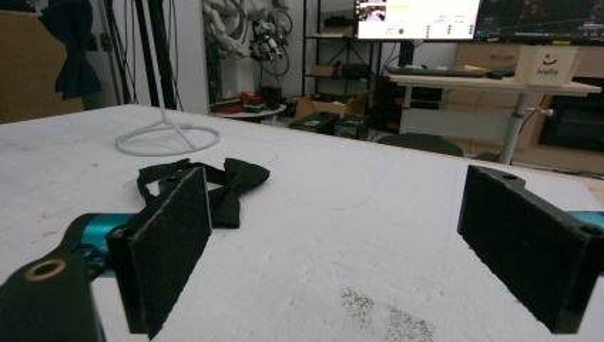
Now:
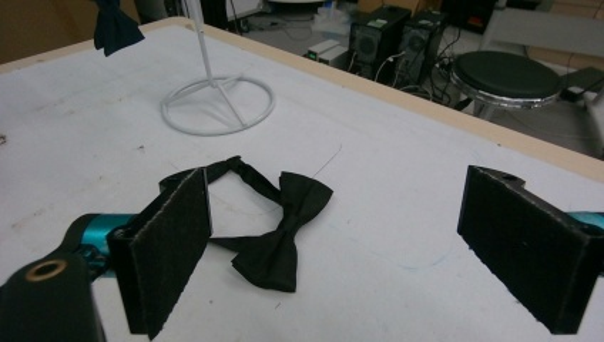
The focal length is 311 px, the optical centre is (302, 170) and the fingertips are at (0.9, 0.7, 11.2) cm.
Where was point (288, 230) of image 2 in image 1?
[232, 187]
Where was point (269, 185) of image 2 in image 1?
[215, 170]
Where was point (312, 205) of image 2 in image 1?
[252, 177]
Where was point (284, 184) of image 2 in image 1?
[227, 166]
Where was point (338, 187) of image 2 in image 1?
[275, 175]
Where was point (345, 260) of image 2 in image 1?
[283, 209]
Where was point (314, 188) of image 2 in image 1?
[253, 168]
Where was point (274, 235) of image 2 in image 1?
[221, 190]
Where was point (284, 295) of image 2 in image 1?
[230, 230]
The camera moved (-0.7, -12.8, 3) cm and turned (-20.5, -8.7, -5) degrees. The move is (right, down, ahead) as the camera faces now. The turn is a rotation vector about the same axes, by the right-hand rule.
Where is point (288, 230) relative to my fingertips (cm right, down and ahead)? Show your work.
In image 1: (232, 187)
Lens distortion: small
Without the rotation = (232, 187) rotated by (20.5, 8.7, 5) degrees = (282, 69)
Parallax in y = 69 - 230 = -161 px
Pixels from centre = 69 - 170 = -101 px
Depth = (focal length * move down - pixels from centre * move ahead) / parallax = (311 * (-12.8) - (-101) * 3) / (-161) = (-3980.8 - (-303)) / (-161) = -3677.8 / (-161) = 22.8 cm
Right of the camera = (x - centre x) * depth / focal length = (288 - 302) * 22.8 / 311 = -1.0 cm
Down from the camera = (y - centre y) * depth / focal length = (230 - 170) * 22.8 / 311 = 4.4 cm
Offset = (right, down, depth) - fingertips = (-1.0, 4.4, 22.8) - (0.9, 0.7, 11.2) = (-1.9, 3.7, 11.6) cm
Between the fingers? no
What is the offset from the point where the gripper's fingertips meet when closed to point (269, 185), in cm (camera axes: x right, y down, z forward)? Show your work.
In image 1: (215, 170)
Lens distortion: small
Without the rotation = (215, 170) rotated by (20.5, 8.7, 5) degrees = (266, 49)
Parallax in y = 49 - 185 = -136 px
Pixels from centre = 49 - 170 = -121 px
Depth = (focal length * move down - pixels from centre * move ahead) / parallax = (311 * (-12.8) - (-121) * 3) / (-136) = (-3980.8 - (-363)) / (-136) = -3617.8 / (-136) = 26.6 cm
Right of the camera: about -2.7 cm
Down from the camera: about 1.4 cm
Offset = (right, down, depth) - fingertips = (-2.7, 1.4, 26.6) - (0.9, 0.7, 11.2) = (-3.6, 0.7, 15.4) cm
Between the fingers? no
